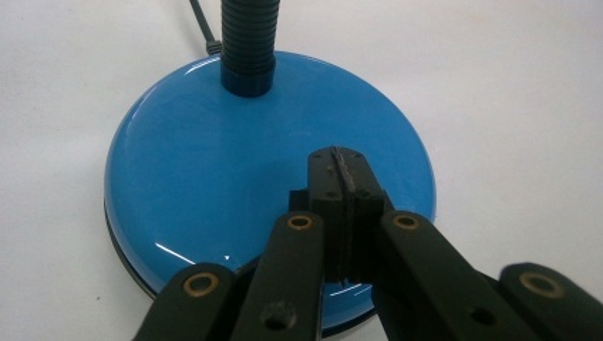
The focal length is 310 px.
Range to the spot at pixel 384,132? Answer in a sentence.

Along the camera's viewing axis, the spot at pixel 384,132 is 13.8 centimeters out.

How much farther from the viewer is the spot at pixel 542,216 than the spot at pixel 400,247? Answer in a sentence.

With the spot at pixel 400,247 set to zero depth, the spot at pixel 542,216 sits at 9.5 centimeters.

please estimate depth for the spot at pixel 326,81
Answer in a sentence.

In camera coordinates, the spot at pixel 326,81 has a depth of 15.1 centimeters.

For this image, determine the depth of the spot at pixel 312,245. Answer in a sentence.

The estimated depth of the spot at pixel 312,245 from the camera is 6.4 centimeters.

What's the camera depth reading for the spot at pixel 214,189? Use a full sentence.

The distance between the camera and the spot at pixel 214,189 comes out to 10.9 centimeters.

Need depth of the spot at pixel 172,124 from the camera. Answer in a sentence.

Along the camera's viewing axis, the spot at pixel 172,124 is 12.3 centimeters out.

